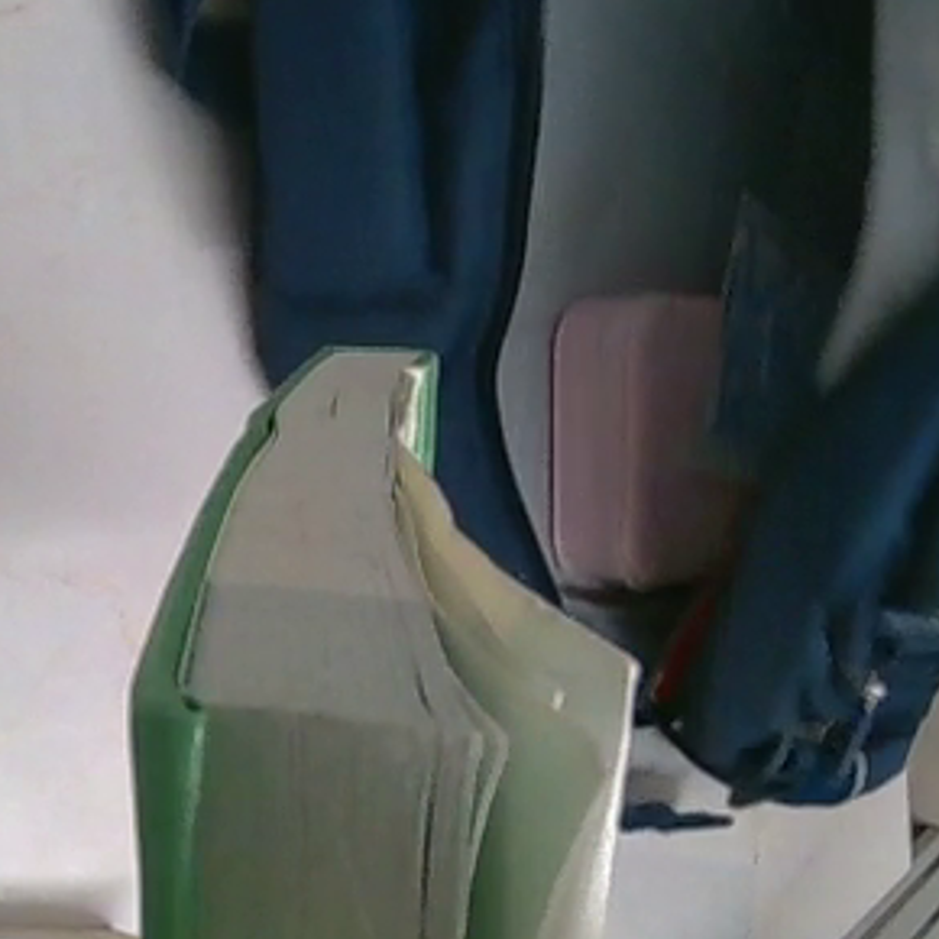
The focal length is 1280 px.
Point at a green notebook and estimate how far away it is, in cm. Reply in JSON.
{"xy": [380, 743], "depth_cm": 5.2}
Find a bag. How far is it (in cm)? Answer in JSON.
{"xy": [898, 30], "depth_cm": 27.8}
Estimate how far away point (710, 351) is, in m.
0.350
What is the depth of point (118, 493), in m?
0.292
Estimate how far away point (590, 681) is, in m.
0.059
